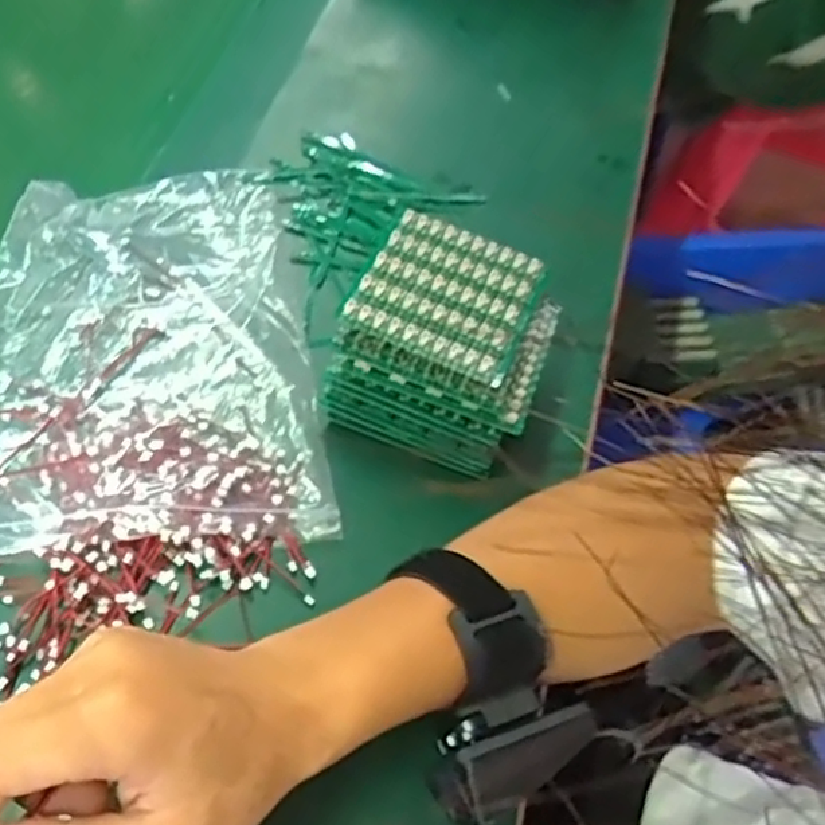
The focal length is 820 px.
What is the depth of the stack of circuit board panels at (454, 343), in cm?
40.9
